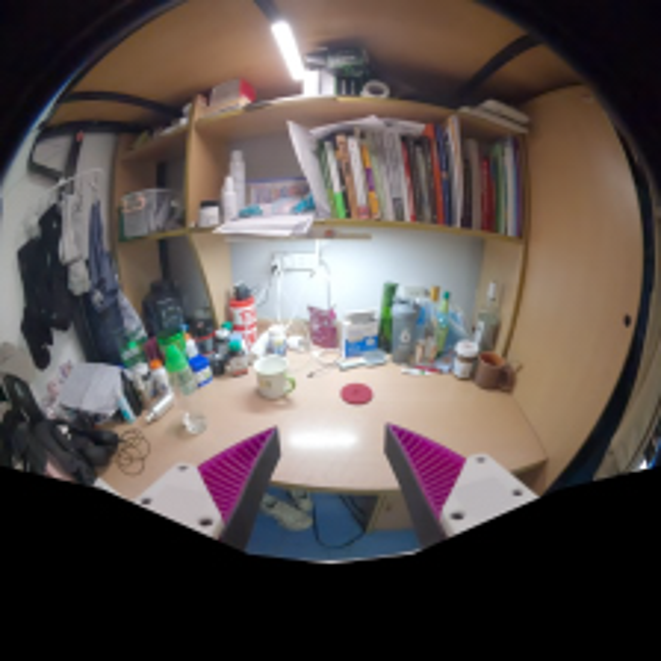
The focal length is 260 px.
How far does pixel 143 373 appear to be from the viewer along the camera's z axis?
59.8 centimetres

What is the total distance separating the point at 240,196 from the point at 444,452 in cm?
81.7

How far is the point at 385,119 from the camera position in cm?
46.1

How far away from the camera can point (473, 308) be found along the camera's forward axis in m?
1.049

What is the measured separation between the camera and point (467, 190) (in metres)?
0.553

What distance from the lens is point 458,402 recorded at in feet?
2.184

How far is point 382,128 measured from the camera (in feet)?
1.622

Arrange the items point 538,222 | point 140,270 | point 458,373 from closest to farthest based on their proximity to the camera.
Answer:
1. point 538,222
2. point 458,373
3. point 140,270

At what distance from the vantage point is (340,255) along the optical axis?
101.2 cm

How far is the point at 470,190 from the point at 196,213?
2.586 ft

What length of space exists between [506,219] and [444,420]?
59.0cm

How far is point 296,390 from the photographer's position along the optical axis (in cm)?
73.4

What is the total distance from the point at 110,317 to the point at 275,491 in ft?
3.667

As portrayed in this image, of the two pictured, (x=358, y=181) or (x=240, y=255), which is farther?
(x=240, y=255)

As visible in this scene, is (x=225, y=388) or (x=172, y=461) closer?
(x=172, y=461)

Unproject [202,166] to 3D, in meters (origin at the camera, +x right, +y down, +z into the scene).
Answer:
(-0.397, -0.501, 0.601)

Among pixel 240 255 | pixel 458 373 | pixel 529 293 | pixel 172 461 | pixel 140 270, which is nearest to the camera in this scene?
pixel 172 461

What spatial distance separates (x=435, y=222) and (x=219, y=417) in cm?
78.3

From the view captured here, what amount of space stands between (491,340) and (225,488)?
91.1 centimetres

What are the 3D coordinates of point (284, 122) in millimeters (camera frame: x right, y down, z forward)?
(-139, -624, 579)

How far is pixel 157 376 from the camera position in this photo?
2.038 ft

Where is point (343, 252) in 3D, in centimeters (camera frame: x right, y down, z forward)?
(5.2, -30.9, 100.6)
